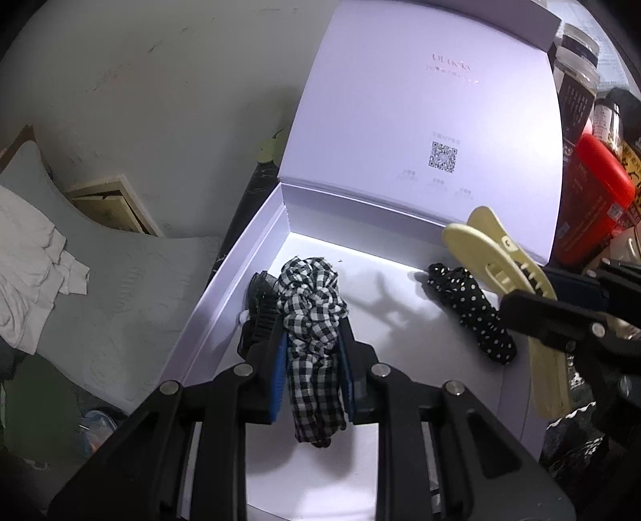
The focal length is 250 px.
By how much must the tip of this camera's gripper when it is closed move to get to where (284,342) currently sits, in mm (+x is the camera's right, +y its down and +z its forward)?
(-12, 2, -30)

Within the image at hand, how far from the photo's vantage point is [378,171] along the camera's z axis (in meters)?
0.15

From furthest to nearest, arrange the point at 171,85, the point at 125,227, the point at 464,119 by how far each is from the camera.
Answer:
1. the point at 125,227
2. the point at 171,85
3. the point at 464,119

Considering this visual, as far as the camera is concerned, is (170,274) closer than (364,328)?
No

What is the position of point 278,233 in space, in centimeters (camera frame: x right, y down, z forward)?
(-2.8, -1.9, 19.4)

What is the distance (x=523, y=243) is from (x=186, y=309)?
0.57 metres

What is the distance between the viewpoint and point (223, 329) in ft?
0.49

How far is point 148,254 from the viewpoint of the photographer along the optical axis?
1.842 ft

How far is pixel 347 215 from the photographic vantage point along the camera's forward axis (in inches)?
6.89

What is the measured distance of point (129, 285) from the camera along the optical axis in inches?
19.75

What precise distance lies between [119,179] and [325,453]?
71.3 centimetres

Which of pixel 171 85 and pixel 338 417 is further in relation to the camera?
pixel 171 85

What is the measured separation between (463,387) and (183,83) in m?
0.49

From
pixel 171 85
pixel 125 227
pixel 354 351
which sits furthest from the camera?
pixel 125 227

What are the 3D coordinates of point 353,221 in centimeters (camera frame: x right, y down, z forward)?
(3.0, -2.6, 17.7)

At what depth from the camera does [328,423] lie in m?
0.09

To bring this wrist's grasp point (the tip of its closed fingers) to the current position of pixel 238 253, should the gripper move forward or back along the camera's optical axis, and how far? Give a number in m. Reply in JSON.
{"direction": "forward", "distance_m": 0.019}

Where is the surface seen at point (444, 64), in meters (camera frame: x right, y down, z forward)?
(0.106, -0.155, 0.131)

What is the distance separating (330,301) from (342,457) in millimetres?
109

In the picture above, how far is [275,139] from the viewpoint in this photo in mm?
320

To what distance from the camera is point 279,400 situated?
7.7 centimetres

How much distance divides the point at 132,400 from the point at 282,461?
0.48 m

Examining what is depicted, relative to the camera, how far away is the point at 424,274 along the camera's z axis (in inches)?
7.42

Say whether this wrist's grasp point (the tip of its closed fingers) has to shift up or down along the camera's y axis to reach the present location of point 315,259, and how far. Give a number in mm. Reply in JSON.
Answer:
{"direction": "up", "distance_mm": 33}

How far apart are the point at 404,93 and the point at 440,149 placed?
52 millimetres

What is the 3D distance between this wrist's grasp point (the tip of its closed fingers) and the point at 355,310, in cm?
5.7
